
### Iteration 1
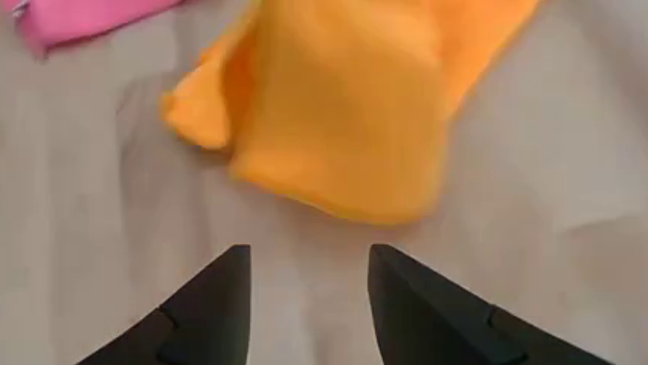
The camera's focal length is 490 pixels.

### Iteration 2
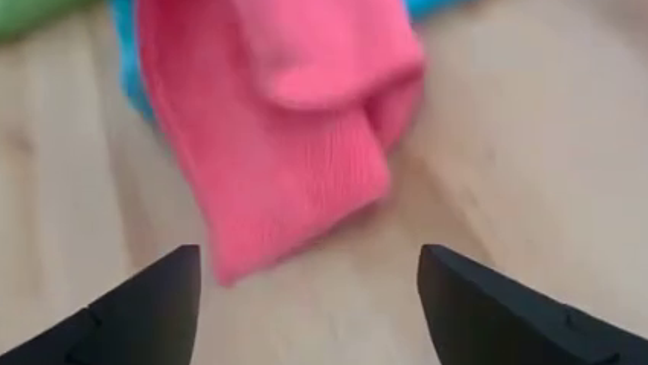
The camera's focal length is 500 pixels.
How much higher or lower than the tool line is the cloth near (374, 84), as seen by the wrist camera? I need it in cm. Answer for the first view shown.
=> Up by 2 cm.
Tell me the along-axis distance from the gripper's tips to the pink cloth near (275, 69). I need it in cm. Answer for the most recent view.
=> 11 cm.
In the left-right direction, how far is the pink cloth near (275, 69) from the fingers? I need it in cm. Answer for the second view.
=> Left by 1 cm.
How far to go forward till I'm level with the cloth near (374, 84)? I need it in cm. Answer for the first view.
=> 10 cm.
